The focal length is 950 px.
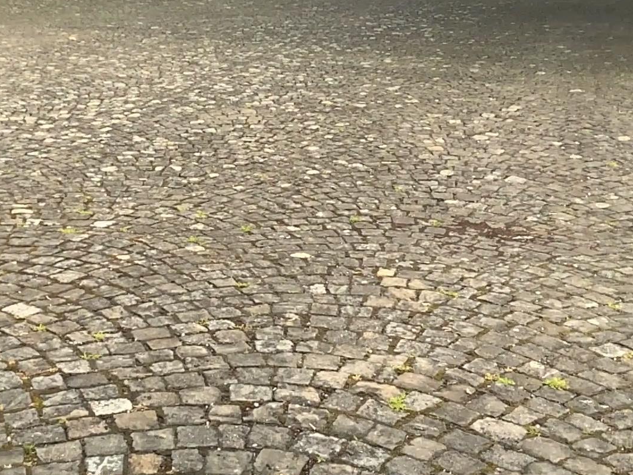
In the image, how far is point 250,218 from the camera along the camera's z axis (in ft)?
13.6

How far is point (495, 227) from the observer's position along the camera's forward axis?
13.8 feet

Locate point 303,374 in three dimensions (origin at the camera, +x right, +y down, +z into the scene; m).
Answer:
(-0.04, 0.36, 2.56)

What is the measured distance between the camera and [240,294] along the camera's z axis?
126 inches

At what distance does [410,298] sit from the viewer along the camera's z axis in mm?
3229

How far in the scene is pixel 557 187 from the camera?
4921 mm

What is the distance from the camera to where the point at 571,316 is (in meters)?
3.12

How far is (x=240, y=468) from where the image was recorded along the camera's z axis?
2051 mm

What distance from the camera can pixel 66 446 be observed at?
2101mm

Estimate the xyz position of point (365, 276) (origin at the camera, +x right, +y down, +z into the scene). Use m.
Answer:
(0.18, 0.14, 3.45)

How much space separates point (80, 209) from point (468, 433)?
2.43 m

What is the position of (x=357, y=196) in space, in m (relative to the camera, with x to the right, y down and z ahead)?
(0.19, -0.20, 4.60)

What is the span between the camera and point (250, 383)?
8.15 feet
